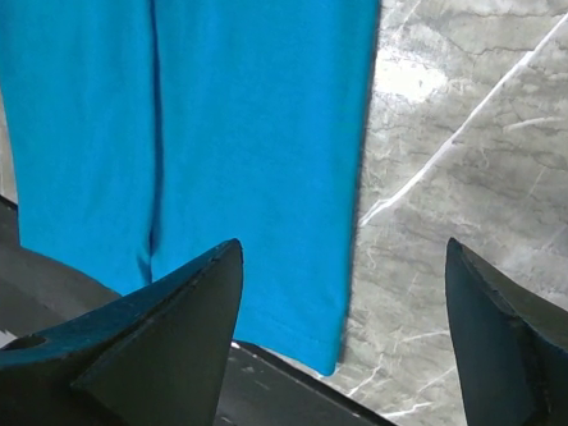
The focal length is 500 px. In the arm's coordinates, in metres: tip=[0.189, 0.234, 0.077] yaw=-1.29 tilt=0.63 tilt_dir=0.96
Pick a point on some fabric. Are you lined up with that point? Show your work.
Fabric: pixel (183, 31)
Spot straight below the gripper: (416, 180)
Offset right in the image: about -0.109 m
Offset up in the image: about 0.055 m
Image right, in the arm's axes = (cos(yaw), sin(yaw)) = (cos(-1.29), sin(-1.29)) = (0.277, -0.961)
Image up, in the arm's axes = (-sin(yaw), cos(yaw)) = (0.961, 0.277)
Move = offset right * image right + offset up * image up = -0.109 * (0.277, -0.961) + 0.055 * (0.961, 0.277) = (0.023, 0.120) m
Goal = tip + move = (0.189, 0.234) + (0.023, 0.120) = (0.212, 0.354) m
Length of the move = sqrt(0.023^2 + 0.120^2) = 0.122 m
Lined up (within 0.02 m)? 0.122 >= 0.02, so no
